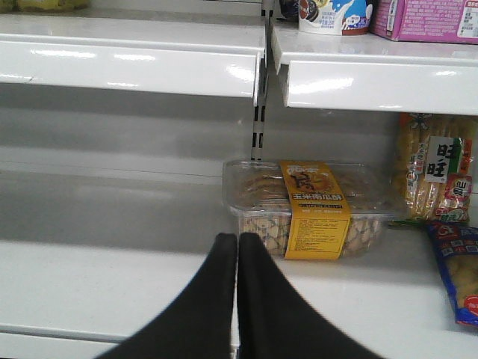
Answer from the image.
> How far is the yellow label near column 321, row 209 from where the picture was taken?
17.9 inches.
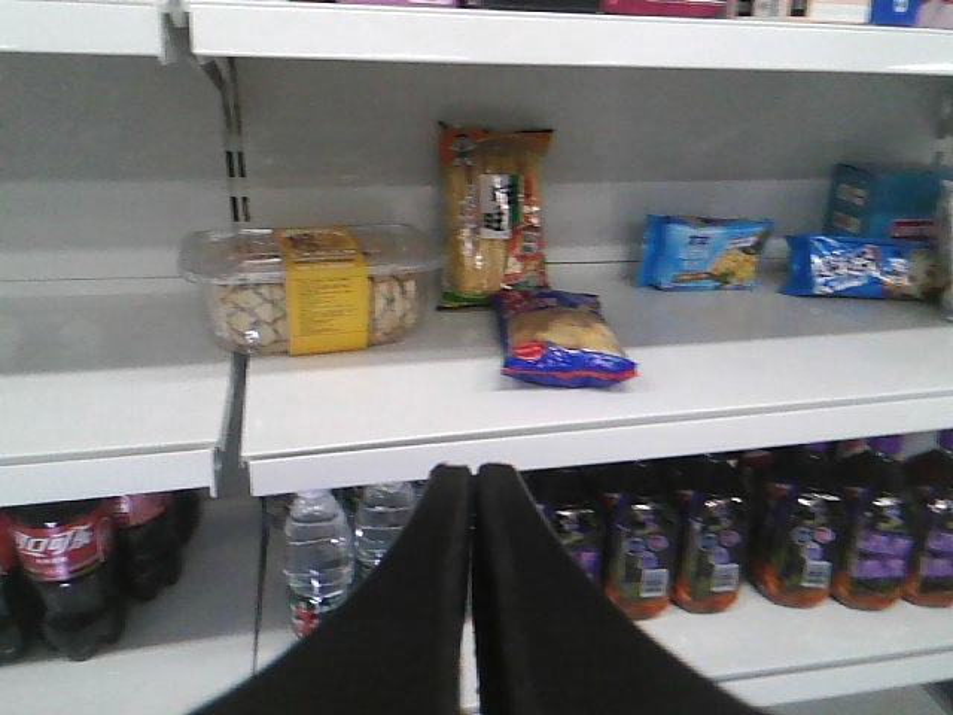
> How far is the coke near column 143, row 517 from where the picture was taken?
30.4 inches.
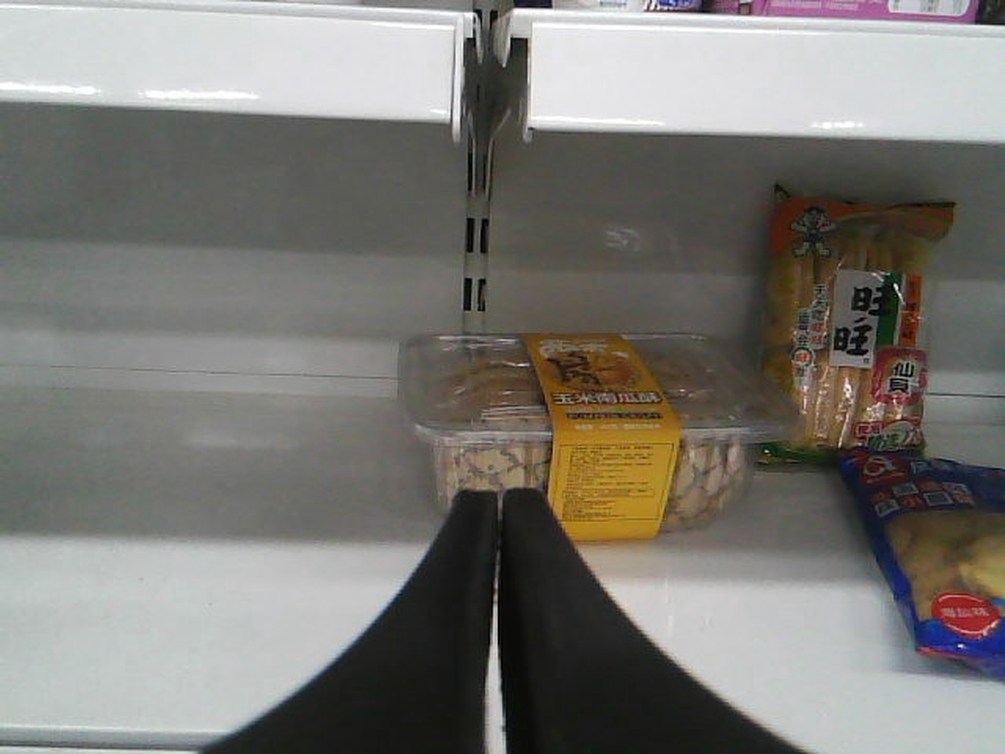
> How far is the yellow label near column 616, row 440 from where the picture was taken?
17.1 inches.
